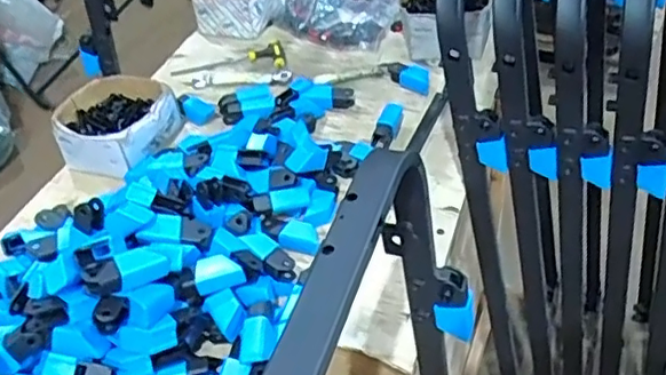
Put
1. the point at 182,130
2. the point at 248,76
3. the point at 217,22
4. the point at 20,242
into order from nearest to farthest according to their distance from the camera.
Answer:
the point at 20,242 → the point at 182,130 → the point at 248,76 → the point at 217,22

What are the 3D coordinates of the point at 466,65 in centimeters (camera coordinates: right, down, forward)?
(16.0, -14.6, 80.6)

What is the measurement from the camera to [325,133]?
108.3 centimetres

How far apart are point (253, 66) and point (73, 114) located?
1.214 ft

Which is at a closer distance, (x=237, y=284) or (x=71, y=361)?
(x=71, y=361)

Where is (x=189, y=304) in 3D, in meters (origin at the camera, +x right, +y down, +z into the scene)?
(-0.162, 0.132, 0.757)

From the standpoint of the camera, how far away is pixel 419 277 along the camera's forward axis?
2.082ft

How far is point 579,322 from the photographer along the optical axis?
3.493 ft

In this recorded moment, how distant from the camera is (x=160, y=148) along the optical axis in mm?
1080

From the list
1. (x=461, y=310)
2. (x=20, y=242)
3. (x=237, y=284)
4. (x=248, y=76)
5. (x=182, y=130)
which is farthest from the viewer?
(x=248, y=76)

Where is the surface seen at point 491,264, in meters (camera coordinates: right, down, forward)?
(0.245, 0.119, 1.037)

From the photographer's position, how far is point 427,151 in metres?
1.05

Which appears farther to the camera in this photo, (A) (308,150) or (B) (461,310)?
(A) (308,150)

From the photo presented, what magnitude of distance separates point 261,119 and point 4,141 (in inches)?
75.86

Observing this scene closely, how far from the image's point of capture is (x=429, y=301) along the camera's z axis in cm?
65.2

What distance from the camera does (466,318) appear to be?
2.140ft

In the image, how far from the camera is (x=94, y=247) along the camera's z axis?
2.434 feet

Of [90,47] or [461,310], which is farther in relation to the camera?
[90,47]

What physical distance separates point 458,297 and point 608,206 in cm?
33.7

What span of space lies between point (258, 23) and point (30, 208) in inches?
24.82

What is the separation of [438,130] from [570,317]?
36.1 cm

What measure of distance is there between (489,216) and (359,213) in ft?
1.80

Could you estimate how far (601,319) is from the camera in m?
1.04
